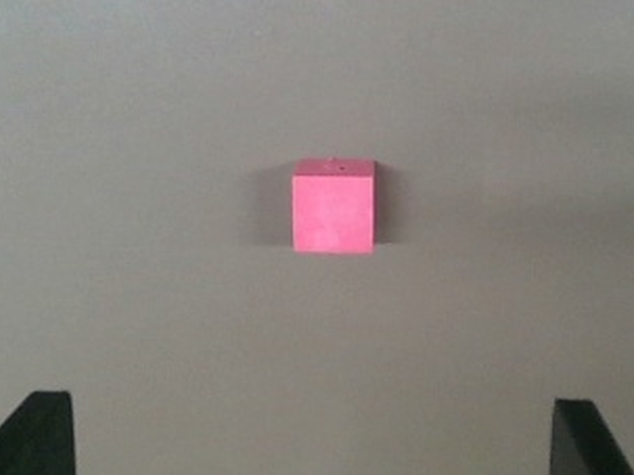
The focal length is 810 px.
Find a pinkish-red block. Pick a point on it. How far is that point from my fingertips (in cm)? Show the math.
Where the fingertips would meet: pixel (313, 445), depth ≈ 16.4 cm
Pinkish-red block: pixel (331, 187), depth ≈ 60.3 cm
Forward = object depth − fingertip depth = 60.3 − 16.4 = 43.9 cm
Right of the fingertips ≈ -1.4 cm
Down from the fingertips ≈ -2.6 cm
Total distance = √(forward² + right² + down²) = √(43.9² + (-1.4)² + (-2.6)²) = 44.0 cm
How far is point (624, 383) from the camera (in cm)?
68.7
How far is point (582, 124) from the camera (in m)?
0.649
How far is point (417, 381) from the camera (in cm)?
69.0
